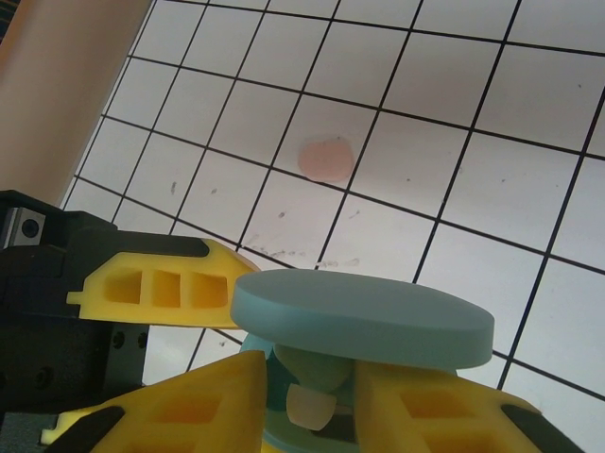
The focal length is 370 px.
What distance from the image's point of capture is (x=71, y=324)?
125mm

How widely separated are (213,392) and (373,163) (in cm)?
36.4

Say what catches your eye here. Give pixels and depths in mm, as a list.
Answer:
- earbud (321, 368): 86 mm
- wooden wall (66, 85): 564 mm

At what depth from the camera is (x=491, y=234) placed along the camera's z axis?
13.95 inches

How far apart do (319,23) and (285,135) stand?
0.498 feet

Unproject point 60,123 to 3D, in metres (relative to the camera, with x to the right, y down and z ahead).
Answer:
(-0.373, -0.166, 0.571)

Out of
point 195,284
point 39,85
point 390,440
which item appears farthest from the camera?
point 39,85

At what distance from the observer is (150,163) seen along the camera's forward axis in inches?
20.11

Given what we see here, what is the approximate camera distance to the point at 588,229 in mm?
329

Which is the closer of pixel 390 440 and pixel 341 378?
pixel 390 440

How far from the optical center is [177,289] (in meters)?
0.113

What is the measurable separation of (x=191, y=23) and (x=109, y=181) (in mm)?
258

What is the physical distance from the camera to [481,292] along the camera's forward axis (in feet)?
1.140

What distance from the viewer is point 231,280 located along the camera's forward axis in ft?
0.359

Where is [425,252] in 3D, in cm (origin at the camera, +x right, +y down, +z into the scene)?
(12.3, 2.2, 37.2)

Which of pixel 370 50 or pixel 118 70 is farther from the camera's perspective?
pixel 118 70

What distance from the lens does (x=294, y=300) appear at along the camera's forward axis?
7.9 cm

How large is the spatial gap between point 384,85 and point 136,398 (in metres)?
0.421
